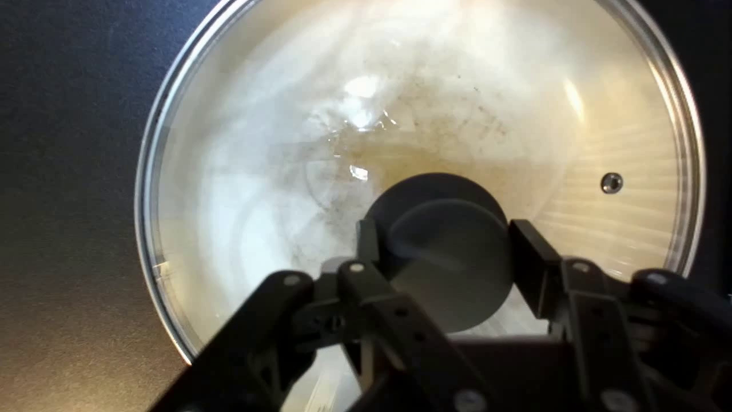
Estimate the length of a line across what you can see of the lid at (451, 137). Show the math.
Physical size: about 25.7 cm
Edges: (137, 193), (690, 96)
Size in pixels = sqrt((690 - 137)^2 + (193 - 96)^2) = 561 px
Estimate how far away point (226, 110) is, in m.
0.248
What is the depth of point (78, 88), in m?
0.250
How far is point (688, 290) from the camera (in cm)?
11.3
